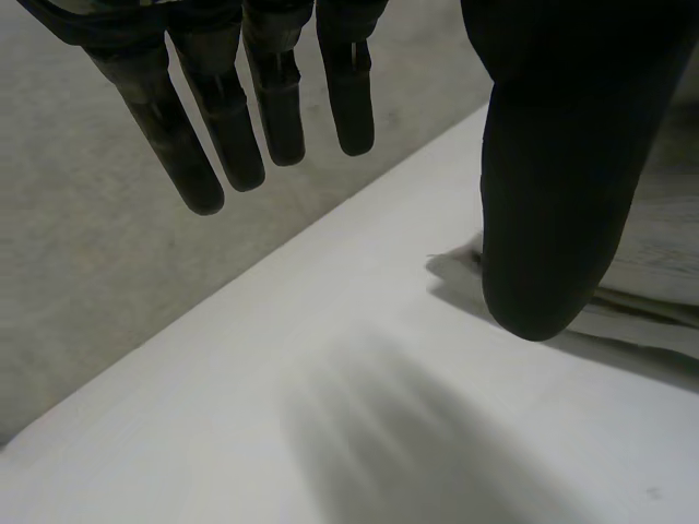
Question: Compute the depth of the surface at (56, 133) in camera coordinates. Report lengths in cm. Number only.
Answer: 56.0

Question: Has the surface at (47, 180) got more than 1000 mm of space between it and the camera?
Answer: no

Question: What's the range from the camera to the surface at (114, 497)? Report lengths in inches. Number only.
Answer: 13.2

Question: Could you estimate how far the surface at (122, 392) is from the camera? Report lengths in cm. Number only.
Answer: 51.6

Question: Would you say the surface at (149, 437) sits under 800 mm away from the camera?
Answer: yes

